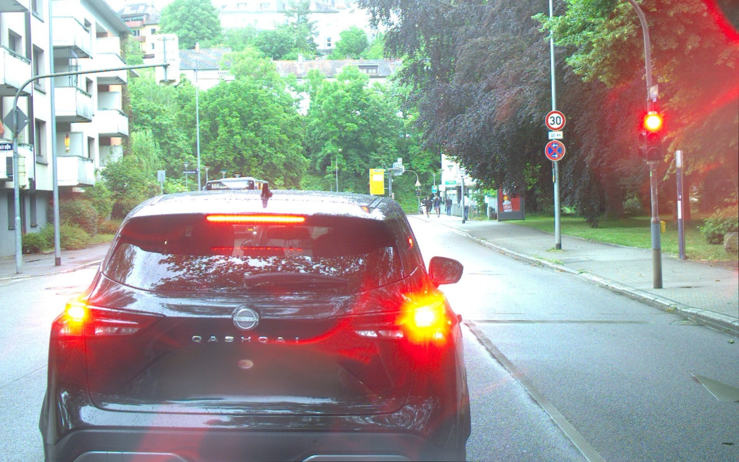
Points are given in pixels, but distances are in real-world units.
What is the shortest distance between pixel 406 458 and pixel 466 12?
54.8 meters

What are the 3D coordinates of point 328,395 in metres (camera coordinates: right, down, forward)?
(-0.15, 0.65, 5.10)

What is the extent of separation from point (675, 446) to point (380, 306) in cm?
407

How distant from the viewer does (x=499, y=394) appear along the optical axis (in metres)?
10.9

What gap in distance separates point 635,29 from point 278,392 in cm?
2784

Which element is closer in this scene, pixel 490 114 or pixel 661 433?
pixel 661 433

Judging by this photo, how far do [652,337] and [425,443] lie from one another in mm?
11264

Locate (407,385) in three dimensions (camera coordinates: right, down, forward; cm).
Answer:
(16, 61, 513)

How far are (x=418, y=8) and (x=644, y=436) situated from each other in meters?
55.5

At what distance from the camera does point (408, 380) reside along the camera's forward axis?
5218 mm

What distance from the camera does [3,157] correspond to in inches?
1546

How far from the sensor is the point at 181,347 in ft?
16.9

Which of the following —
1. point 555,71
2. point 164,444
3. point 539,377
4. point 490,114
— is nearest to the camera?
point 164,444

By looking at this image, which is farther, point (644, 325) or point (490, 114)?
point (490, 114)

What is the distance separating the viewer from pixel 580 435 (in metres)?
9.01

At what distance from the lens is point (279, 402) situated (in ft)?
16.8

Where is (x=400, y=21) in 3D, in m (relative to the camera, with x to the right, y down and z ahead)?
(1.64, -9.91, 64.34)

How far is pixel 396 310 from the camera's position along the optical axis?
5146mm

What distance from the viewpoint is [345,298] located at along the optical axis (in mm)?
5312

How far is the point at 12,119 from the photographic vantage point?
1558 inches

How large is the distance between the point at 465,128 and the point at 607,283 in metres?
40.8

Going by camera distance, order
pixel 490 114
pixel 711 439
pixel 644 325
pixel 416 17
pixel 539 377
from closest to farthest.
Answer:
pixel 711 439 → pixel 539 377 → pixel 644 325 → pixel 490 114 → pixel 416 17

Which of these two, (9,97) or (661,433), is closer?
(661,433)
